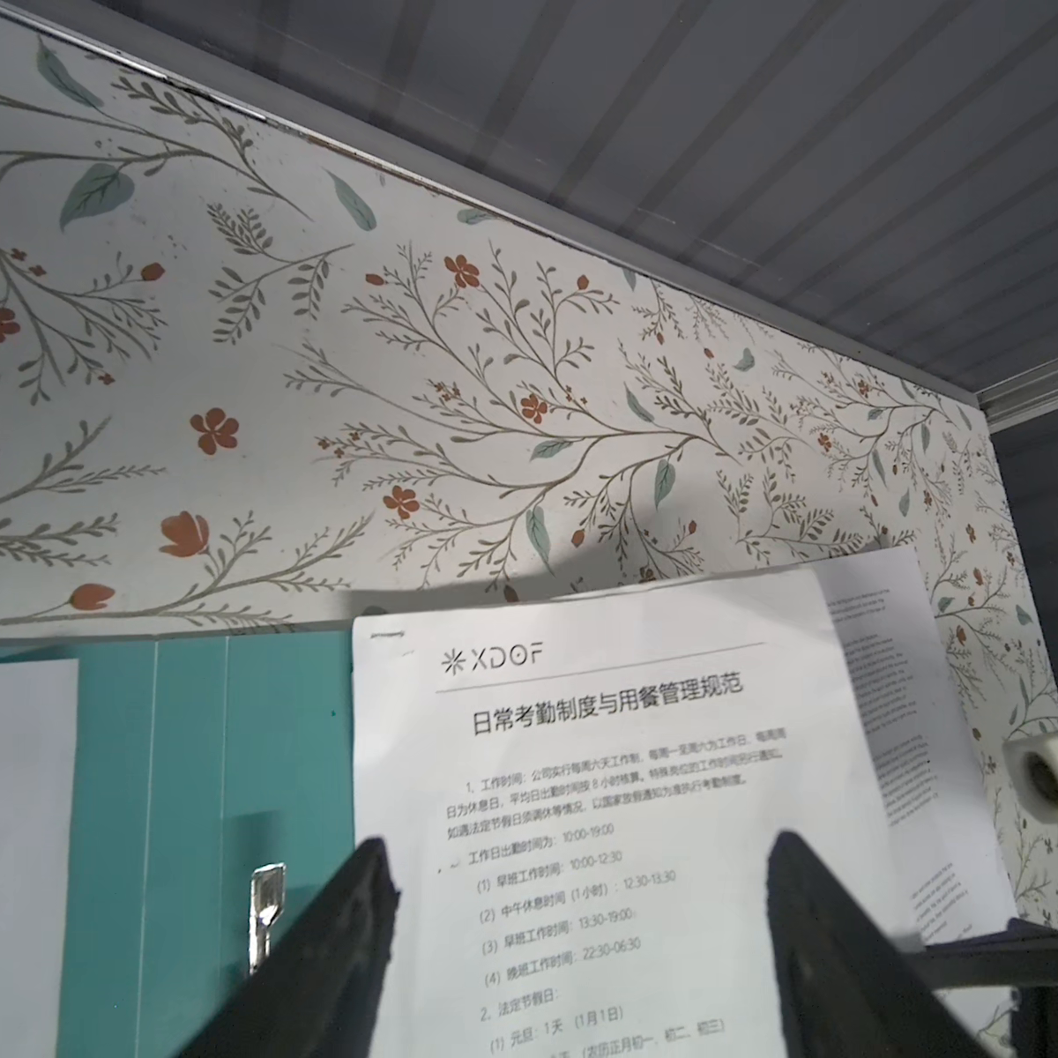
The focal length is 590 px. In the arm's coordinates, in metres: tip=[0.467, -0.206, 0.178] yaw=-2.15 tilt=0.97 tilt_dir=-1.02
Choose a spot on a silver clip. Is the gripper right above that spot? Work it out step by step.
Silver clip: at (269, 879)
Spot straight below the gripper: (343, 821)
Error right in the image ≈ -0.022 m
Error up in the image ≈ -0.016 m
Image right, in the arm's axes = (cos(yaw), sin(yaw)) = (cos(-2.15), sin(-2.15)) = (-0.547, -0.837)
Image up, in the arm's axes = (-sin(yaw), cos(yaw)) = (0.837, -0.547)
Move = error right · image right + error up · image up = -0.022 · (-0.547, -0.837) + (-0.016) · (0.837, -0.547) = (-0.001, 0.027) m
Target = tip + move = (0.467, -0.206) + (-0.001, 0.027) = (0.466, -0.179) m
Length of the move = √((-0.001)² + 0.027²) = 0.027 m
Lined up (within 0.02 m)? 0.027 ≥ 0.02, so no
